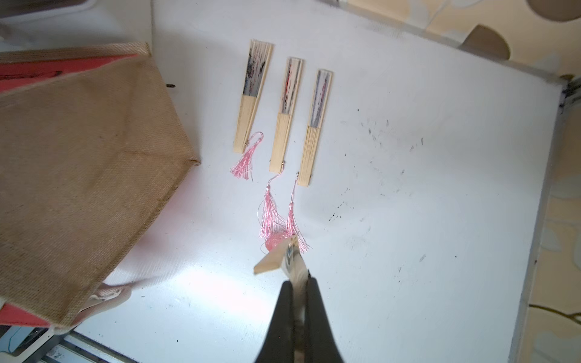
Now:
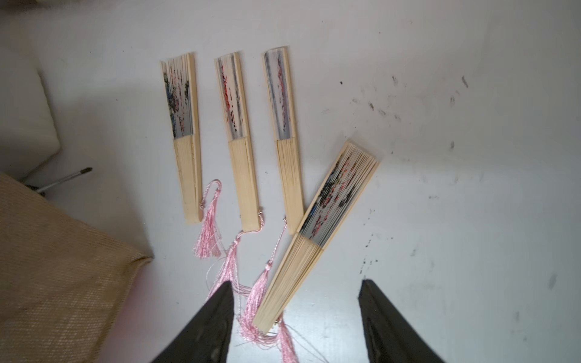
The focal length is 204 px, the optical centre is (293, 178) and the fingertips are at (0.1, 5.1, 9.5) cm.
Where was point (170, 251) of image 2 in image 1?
[214, 164]
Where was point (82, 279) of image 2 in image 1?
[167, 154]
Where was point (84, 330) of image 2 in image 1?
[162, 183]
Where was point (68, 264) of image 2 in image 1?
[166, 141]
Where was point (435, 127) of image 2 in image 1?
[398, 158]
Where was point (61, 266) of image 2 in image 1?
[164, 140]
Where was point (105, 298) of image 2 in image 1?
[173, 172]
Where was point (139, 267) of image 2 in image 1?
[193, 165]
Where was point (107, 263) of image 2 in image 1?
[180, 152]
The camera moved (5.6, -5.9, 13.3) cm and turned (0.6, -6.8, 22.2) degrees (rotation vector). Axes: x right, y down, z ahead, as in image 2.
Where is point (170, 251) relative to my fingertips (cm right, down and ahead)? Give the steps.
Same point in image 1: (214, 164)
Lens distortion: small
Without the rotation = (214, 164) rotated by (-0.6, 6.8, -22.2) degrees = (241, 192)
Parallax in x = 241 − 170 = 71 px
Pixels from centre = 241 − 293 = -52 px
Depth = (focal length × move right − pixels from centre × move ahead) ÷ parallax = (204 × 5.6 − (-52) × 13.3) ÷ 71 = (1142.4 − (-691.6)) ÷ 71 = 1834 ÷ 71 = 25.8 cm
Right of the camera ≈ -15.6 cm
Down from the camera ≈ 8.6 cm
From the fingertips = (right, down, depth) − fingertips = (-15.6, 8.6, 25.8) − (0.1, 5.1, 9.5) = (-15.7, 3.5, 16.3) cm
Between the fingers? no
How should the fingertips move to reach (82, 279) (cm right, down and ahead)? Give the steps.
Same point in image 1: (167, 154)
Lens distortion: small
Without the rotation = (167, 154) rotated by (-0.6, 6.8, -22.2) degrees = (198, 199)
Parallax in x = 198 − 82 = 116 px
Pixels from centre = 198 − 293 = -95 px
Depth = (focal length × move right − pixels from centre × move ahead) ÷ parallax = (204 × 5.6 − (-95) × 13.3) ÷ 116 = (1142.4 − (-1263.5)) ÷ 116 = 2405.9 ÷ 116 = 20.7 cm
Right of the camera ≈ -21.5 cm
Down from the camera ≈ 9.6 cm
From the fingertips = (right, down, depth) − fingertips = (-21.5, 9.6, 20.7) − (0.1, 5.1, 9.5) = (-21.6, 4.5, 11.2) cm
Between the fingers? no
